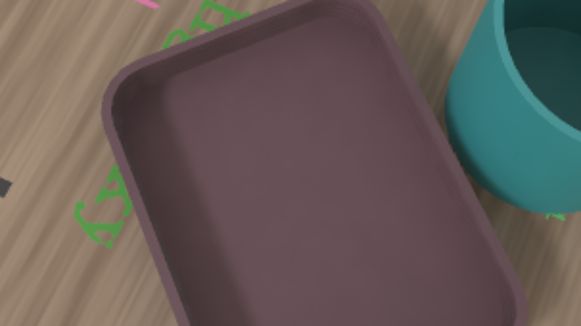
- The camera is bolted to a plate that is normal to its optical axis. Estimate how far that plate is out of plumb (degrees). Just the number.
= 75
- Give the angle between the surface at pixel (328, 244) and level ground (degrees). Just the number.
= 0
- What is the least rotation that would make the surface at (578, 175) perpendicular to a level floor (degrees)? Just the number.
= 0
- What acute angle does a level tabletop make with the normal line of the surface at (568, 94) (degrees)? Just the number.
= 90
